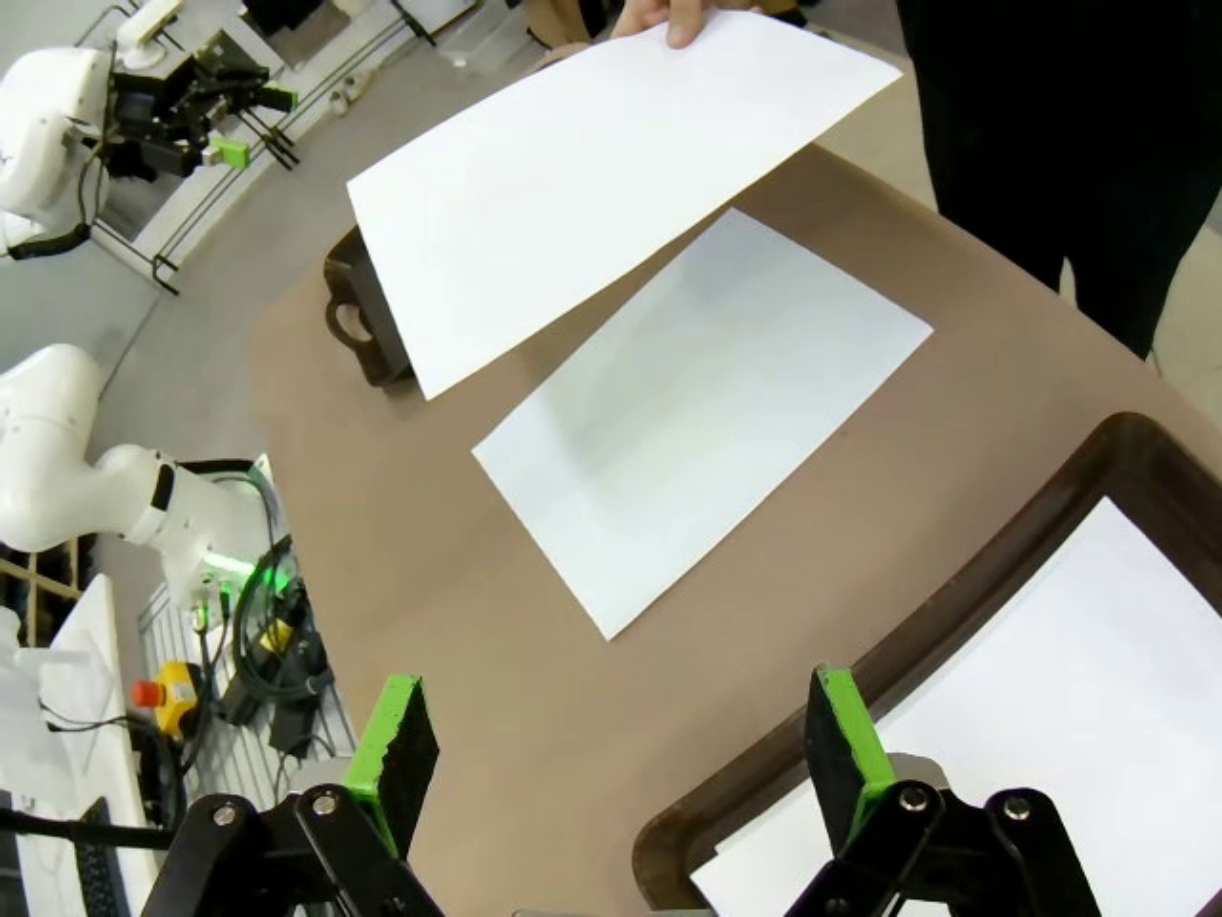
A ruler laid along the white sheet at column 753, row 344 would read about 29.3 centimetres.
